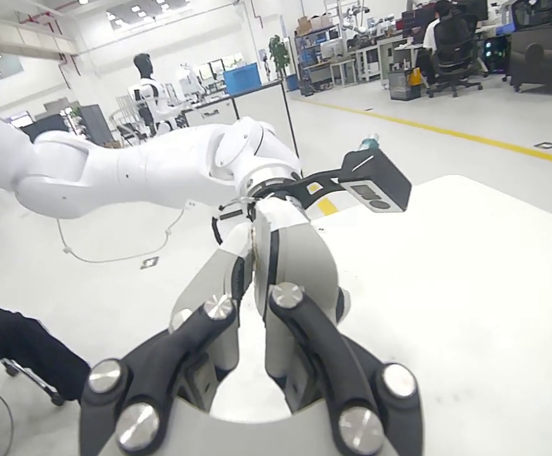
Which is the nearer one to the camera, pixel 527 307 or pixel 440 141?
pixel 527 307

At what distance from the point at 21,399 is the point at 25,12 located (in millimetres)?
6787

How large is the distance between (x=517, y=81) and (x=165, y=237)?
4.447 meters

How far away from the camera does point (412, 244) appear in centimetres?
55.1

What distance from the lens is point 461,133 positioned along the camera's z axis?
2970mm

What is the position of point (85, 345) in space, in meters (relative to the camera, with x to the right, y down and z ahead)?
(-1.117, 0.705, 1.642)

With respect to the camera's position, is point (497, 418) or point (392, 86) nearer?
point (497, 418)

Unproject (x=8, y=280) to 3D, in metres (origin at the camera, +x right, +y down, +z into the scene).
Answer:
(-2.428, 0.488, 2.393)

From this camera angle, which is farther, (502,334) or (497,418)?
(502,334)

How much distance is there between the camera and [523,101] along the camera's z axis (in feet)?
11.098

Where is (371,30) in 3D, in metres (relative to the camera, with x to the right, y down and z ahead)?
(1.857, -3.806, 5.816)

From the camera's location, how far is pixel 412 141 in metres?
3.108

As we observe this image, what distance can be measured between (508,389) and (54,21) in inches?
318.63

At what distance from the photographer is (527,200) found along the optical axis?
1.751 metres

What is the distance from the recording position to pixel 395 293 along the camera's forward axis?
0.466 metres

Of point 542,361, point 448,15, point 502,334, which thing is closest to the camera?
point 542,361

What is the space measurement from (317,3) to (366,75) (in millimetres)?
1667

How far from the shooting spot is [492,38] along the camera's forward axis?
4.234m

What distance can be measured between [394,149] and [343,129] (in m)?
1.212

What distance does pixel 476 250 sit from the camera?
50.2 centimetres

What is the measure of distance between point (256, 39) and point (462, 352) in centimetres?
737.8

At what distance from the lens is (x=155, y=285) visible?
2056mm

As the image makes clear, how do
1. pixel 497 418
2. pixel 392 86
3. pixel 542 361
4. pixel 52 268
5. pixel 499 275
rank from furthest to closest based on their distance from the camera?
pixel 392 86
pixel 52 268
pixel 499 275
pixel 542 361
pixel 497 418
